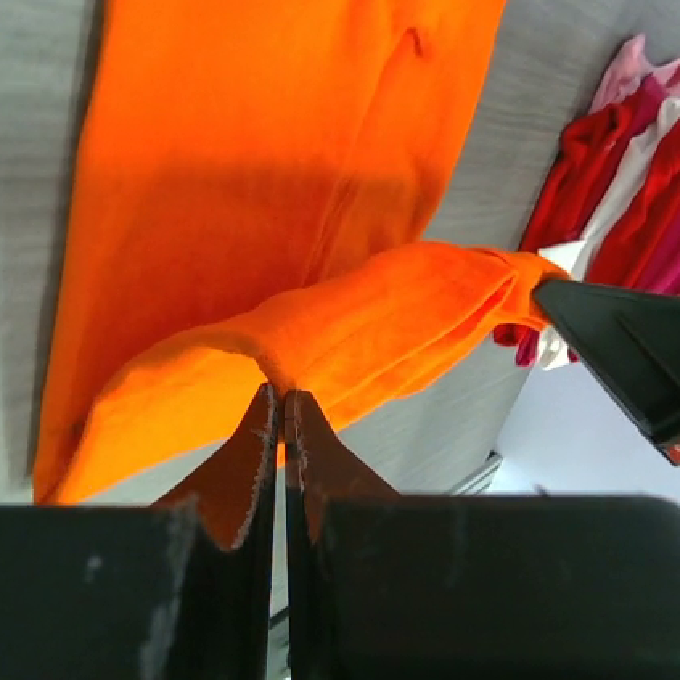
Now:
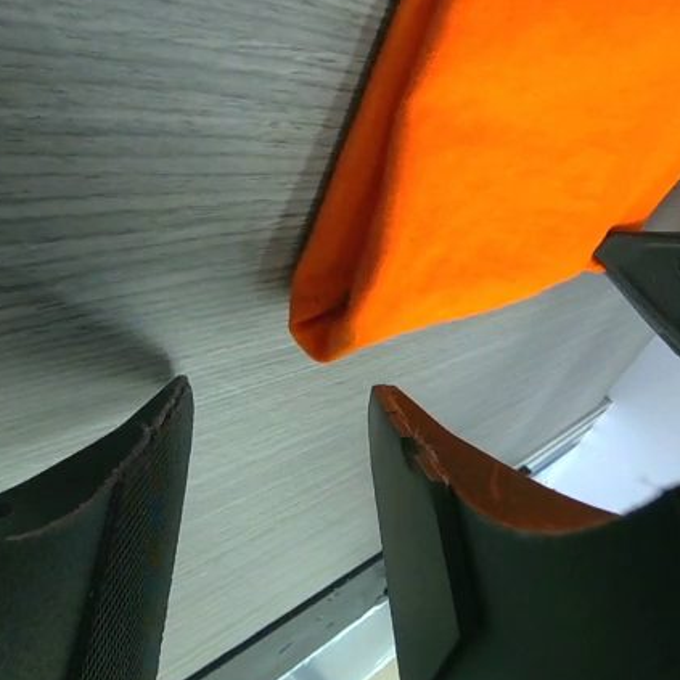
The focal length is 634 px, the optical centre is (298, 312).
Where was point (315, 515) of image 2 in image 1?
hidden
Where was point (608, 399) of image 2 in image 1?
[497, 455]
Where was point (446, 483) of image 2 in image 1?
on the gripper
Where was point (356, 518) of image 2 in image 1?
hidden
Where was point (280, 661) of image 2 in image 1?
out of view
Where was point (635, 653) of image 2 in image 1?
on the gripper
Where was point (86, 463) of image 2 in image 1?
on the gripper
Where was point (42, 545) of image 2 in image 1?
on the gripper
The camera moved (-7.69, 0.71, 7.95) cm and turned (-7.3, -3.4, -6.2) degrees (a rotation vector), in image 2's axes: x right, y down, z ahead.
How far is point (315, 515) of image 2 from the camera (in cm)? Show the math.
Same point in image 1: hidden, so can't triangulate
Depth by eye ≈ 29.2 cm
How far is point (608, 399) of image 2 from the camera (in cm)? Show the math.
Same point in image 1: (497, 455)
Lens distortion: small
Corrected for the turn = (497, 455) rotated by (7.3, 3.4, 6.2) degrees = (522, 397)
Disparity in x = 522 - 608 = -86 px
Pixels from centre = 522 - 298 = 224 px
Depth = (focal length × move right - pixels from centre × move ahead) / disparity = (634 × (-7.69) - 224 × 7.95) / (-86) = (-4875.46 - 1780.8) / (-86) = -6656.26 / (-86) = 77.4 cm
